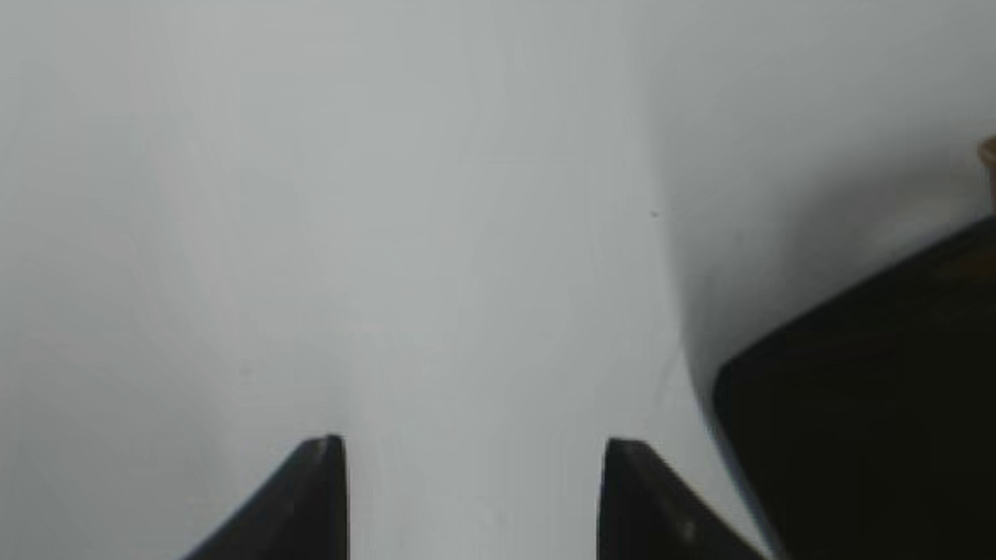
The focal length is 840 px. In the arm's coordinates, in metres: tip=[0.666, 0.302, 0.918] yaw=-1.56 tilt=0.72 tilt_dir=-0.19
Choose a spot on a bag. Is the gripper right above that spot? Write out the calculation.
Bag: pixel (878, 443)
Where the gripper would land: (385, 533)
Offset right in the image: about 0.136 m
Offset up in the image: about 0.027 m
Image right, in the arm's axes = (cos(yaw), sin(yaw)) = (cos(-1.56), sin(-1.56)) = (0.011, -1.000)
Image up, in the arm's axes = (-sin(yaw), cos(yaw)) = (1.000, 0.011)
Move = offset right * image right + offset up * image up = 0.136 * (0.011, -1.000) + 0.027 * (1.000, 0.011) = (0.028, -0.136) m
Goal = tip + move = (0.666, 0.302) + (0.028, -0.136) = (0.694, 0.166) m
Length of the move = sqrt(0.028^2 + (-0.136)^2) = 0.139 m
Lined up (within 0.02 m)? 0.139 >= 0.02, so no
